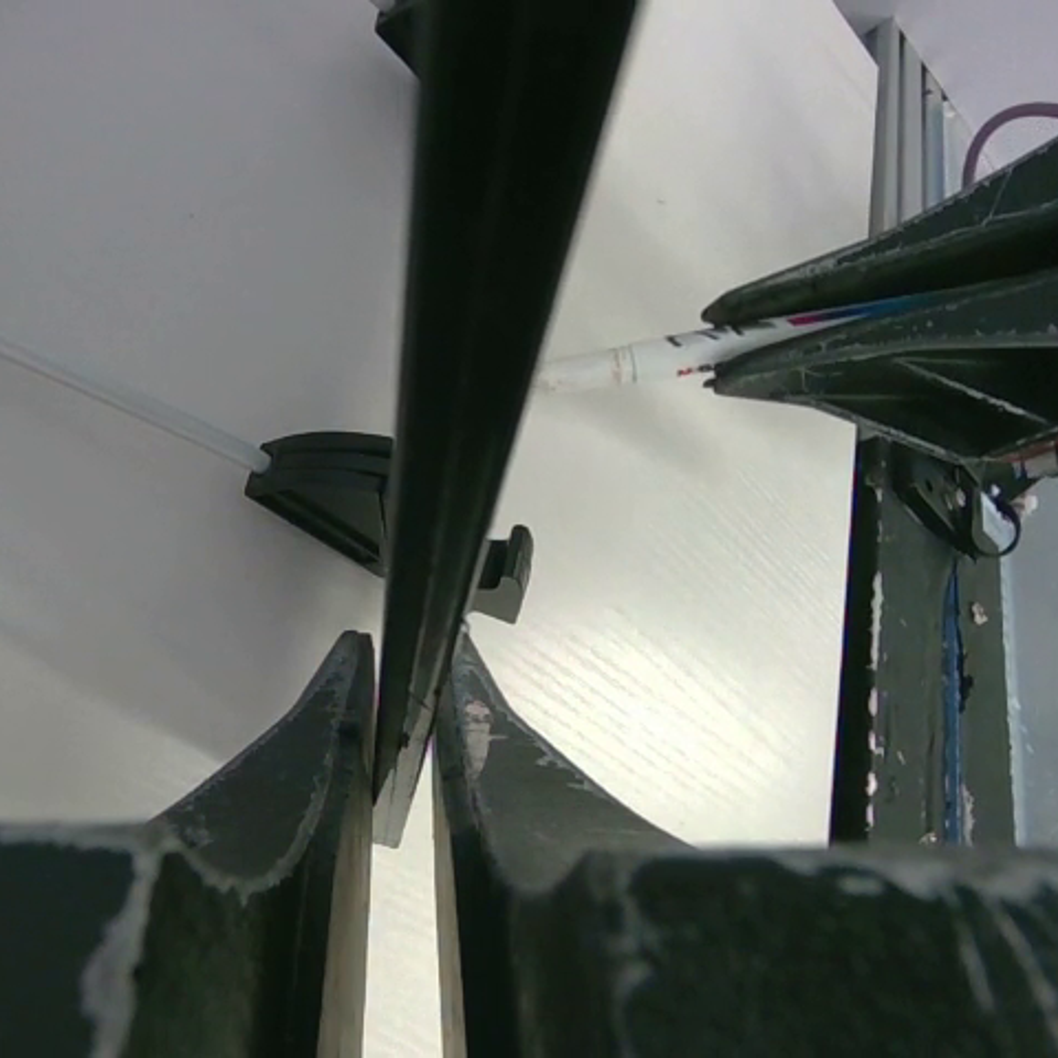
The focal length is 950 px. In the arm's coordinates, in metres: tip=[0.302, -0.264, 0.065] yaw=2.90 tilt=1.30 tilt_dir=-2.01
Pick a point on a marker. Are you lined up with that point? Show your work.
Marker: pixel (688, 353)
Spot straight below the gripper: (236, 707)
Error right in the picture ~ 0.082 m
Error up in the picture ~ 0.082 m
Picture right, in the arm's axes = (cos(yaw), sin(yaw)) = (cos(2.90), sin(2.90)) = (-0.971, 0.239)
Picture up, in the arm's axes = (-sin(yaw), cos(yaw)) = (-0.239, -0.971)
Move = error right * picture right + error up * picture up = 0.082 * (-0.971, 0.239) + 0.082 * (-0.239, -0.971) = (-0.099, -0.060) m
New position = tip + move = (0.302, -0.264) + (-0.099, -0.060) = (0.203, -0.324) m
Length of the move = sqrt((-0.099)**2 + (-0.060)**2) = 0.116 m
Lined up (within 0.02 m)? 0.116 >= 0.02, so no
